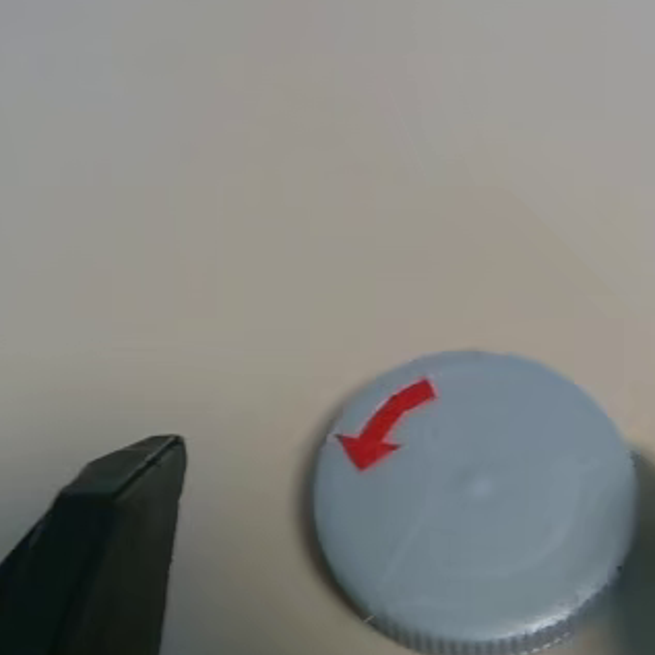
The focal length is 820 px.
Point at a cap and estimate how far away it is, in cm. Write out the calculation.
Pixel: (474, 490)
Edges: (315, 506), (635, 506)
Span in the image = 635 − 315 = 320 px
Physical span ≈ 5.0 cm
Distance from the camera = focal length × physical span ÷ span in the image = 820 × 5.0 ÷ 320 = 12.8 cm
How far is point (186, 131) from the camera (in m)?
0.184
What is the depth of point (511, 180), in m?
0.170
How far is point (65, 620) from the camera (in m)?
0.077
